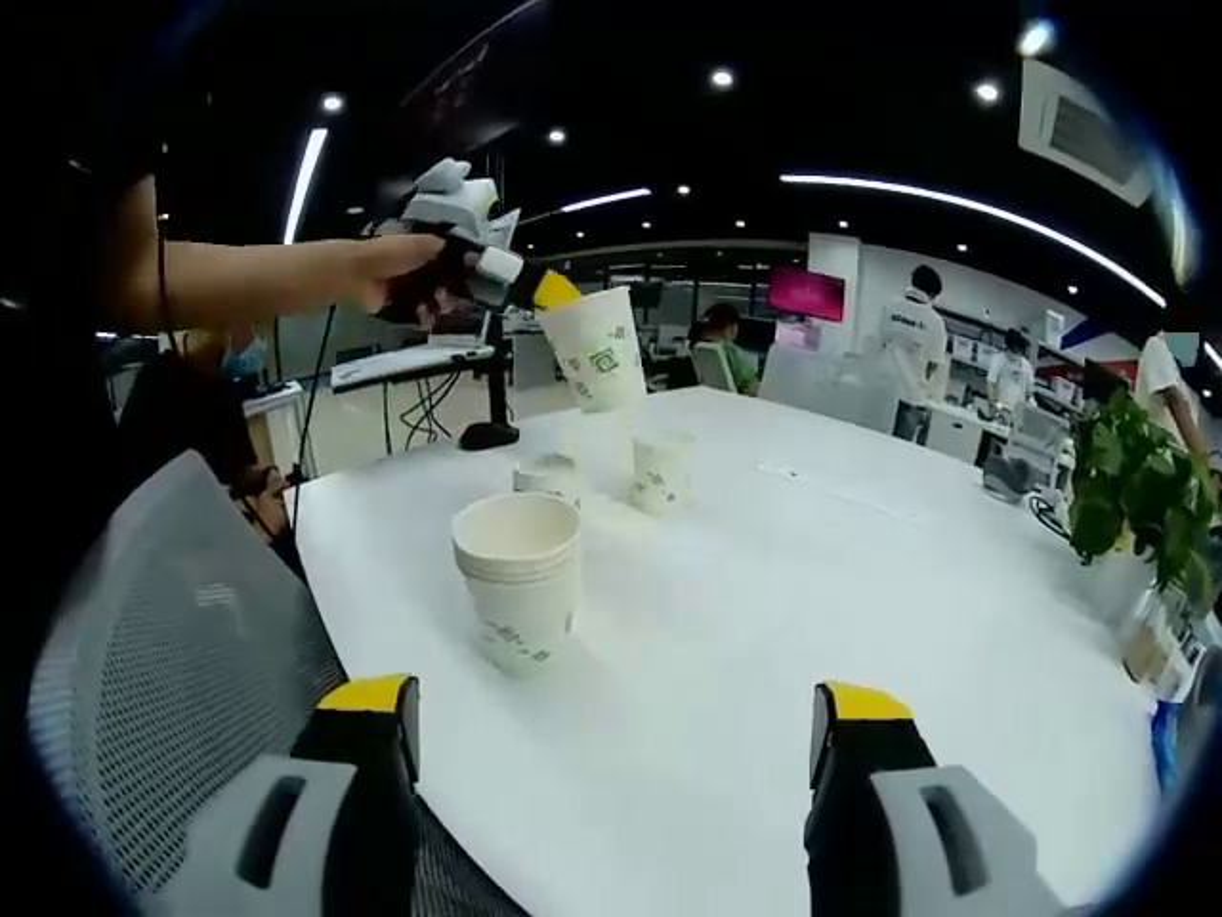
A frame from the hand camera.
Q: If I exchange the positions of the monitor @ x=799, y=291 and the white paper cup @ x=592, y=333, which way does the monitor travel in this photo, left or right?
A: left
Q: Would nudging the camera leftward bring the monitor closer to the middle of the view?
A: no
